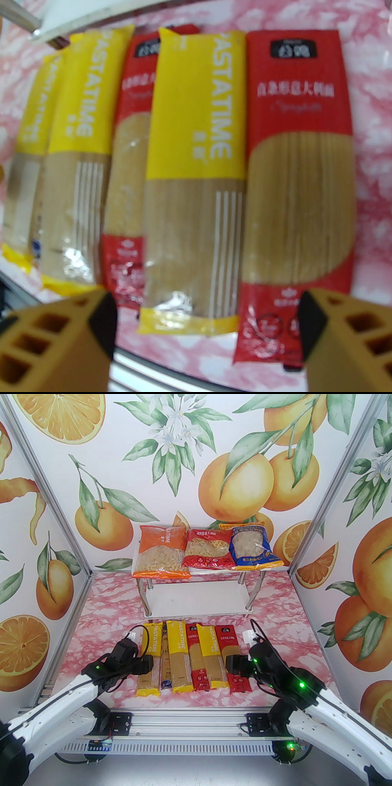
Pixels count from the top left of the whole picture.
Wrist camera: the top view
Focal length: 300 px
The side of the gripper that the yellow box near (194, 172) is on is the left.
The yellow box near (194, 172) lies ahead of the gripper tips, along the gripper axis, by 141 millimeters.
